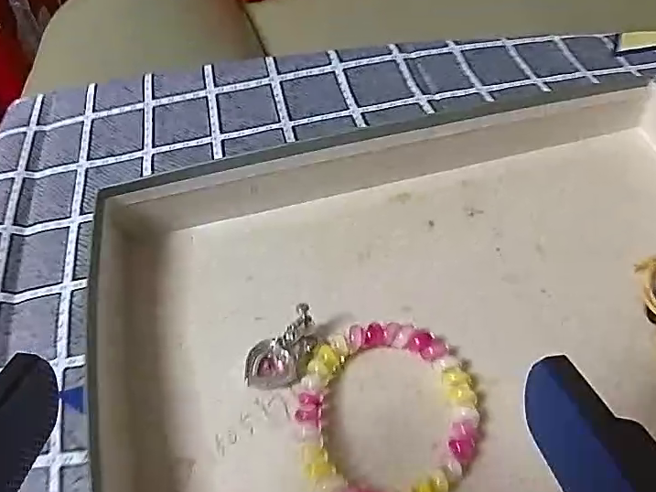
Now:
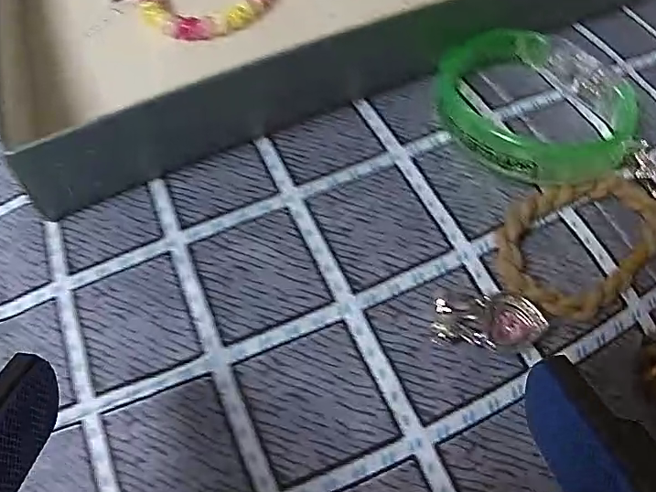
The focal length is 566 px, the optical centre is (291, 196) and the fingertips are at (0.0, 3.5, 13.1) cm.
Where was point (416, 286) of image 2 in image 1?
out of view
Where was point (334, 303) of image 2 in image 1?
out of view
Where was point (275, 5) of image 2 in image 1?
[475, 461]
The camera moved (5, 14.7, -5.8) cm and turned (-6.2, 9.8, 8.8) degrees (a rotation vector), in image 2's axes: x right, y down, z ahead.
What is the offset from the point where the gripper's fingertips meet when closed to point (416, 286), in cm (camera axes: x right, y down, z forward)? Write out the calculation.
Same point in image 1: out of view, so can't triangulate
Depth ≈ 15.8 cm
Right of the camera = (x - centre x) · depth / focal length = (416 - 291) · 15.8 / 566 = 3.5 cm
Down from the camera = (y - centre y) · depth / focal length = (286 - 196) · 15.8 / 566 = 2.5 cm
From the fingertips = (right, down, depth) - fingertips = (3.5, 2.5, 15.8) - (0.0, 3.5, 13.1) = (3.5, -1.0, 2.7) cm
Between the fingers? no
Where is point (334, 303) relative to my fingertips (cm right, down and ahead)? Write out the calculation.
Same point in image 1: out of view, so can't triangulate
Depth ≈ 15.7 cm
Right of the camera = (x - centre x) · depth / focal length = (334 - 291) · 15.7 / 566 = 1.2 cm
Down from the camera = (y - centre y) · depth / focal length = (303 - 196) · 15.7 / 566 = 3.0 cm
From the fingertips = (right, down, depth) - fingertips = (1.2, 3.0, 15.7) - (0.0, 3.5, 13.1) = (1.2, -0.5, 2.6) cm
Between the fingers? no
